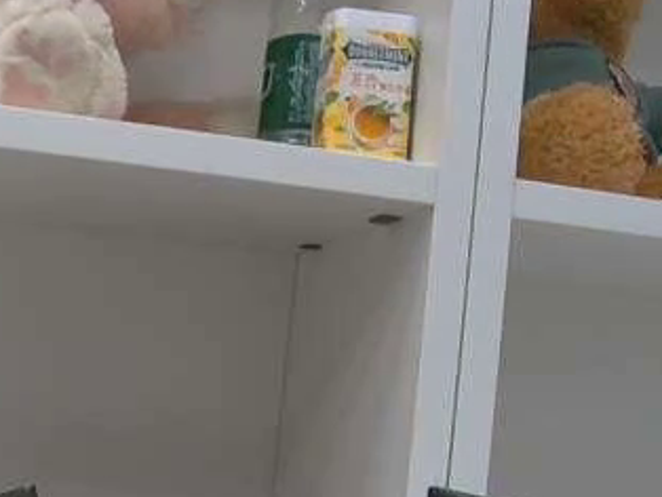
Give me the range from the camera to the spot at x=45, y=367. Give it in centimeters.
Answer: Roughly 55 cm
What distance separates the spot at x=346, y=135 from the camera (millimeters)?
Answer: Roughly 412 mm
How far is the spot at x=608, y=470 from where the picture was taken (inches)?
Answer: Roughly 27 in
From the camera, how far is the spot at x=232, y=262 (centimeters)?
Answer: Roughly 60 cm
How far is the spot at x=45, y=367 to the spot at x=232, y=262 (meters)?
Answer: Roughly 0.15 m
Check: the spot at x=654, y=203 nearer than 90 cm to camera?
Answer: Yes
